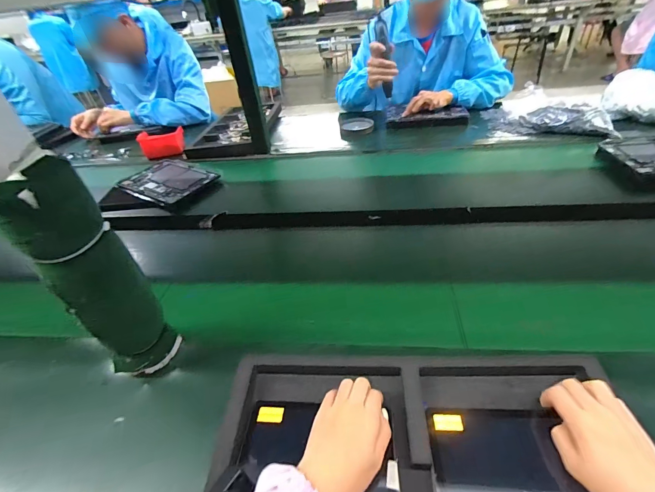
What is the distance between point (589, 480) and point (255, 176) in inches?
34.99

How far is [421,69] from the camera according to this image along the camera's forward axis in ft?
3.646

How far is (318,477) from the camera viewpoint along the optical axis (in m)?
0.287

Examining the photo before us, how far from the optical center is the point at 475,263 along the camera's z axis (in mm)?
608

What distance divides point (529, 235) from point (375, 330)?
0.322 metres

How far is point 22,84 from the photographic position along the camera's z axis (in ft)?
3.881

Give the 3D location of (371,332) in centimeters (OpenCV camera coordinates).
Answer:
(6.7, 13.3, 50.3)

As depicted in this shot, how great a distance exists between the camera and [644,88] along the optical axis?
0.884 metres

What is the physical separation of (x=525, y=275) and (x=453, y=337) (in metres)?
0.216

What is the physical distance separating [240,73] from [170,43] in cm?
60.3

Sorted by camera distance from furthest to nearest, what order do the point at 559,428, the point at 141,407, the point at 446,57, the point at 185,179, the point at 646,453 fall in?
the point at 446,57 > the point at 185,179 > the point at 141,407 > the point at 559,428 > the point at 646,453

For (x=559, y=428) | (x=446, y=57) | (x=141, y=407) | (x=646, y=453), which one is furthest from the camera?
(x=446, y=57)

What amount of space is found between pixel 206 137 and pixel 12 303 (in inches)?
33.27

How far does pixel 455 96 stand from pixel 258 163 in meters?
0.667

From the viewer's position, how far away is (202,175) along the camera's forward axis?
879 millimetres

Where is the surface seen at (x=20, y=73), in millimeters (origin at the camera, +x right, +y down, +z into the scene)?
(-1100, -616, 1177)

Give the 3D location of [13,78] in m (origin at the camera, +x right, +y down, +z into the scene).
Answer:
(-1.091, -0.583, 1.144)

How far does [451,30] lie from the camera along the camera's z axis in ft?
3.459

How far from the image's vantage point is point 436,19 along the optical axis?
1026 mm

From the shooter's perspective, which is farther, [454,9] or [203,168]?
[454,9]

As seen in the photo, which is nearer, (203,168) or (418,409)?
(418,409)

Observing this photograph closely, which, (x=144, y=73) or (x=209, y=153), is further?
(x=144, y=73)

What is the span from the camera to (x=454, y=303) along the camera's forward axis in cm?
51.8
